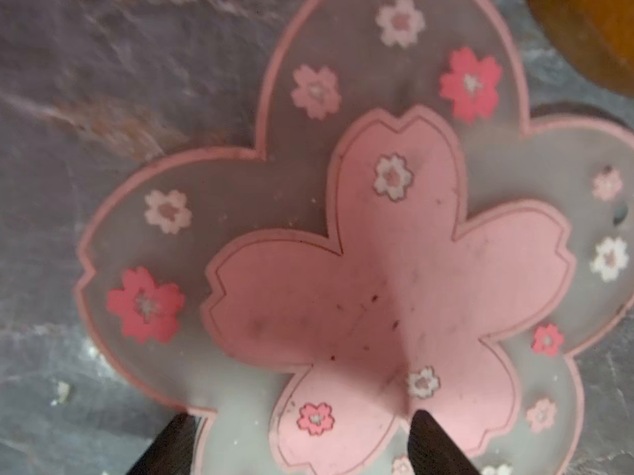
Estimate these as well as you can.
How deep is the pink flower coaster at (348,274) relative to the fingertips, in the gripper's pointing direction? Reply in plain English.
Along where the gripper points, the separation between its tips and the pink flower coaster at (348,274) is 1.5 cm.
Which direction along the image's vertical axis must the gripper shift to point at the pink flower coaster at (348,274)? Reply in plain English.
The gripper, to aim squarely at the pink flower coaster at (348,274), must move in the image up.
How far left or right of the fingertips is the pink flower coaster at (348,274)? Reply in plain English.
With respect to the gripper tips, the lateral displacement of the pink flower coaster at (348,274) is 1.3 cm to the right.
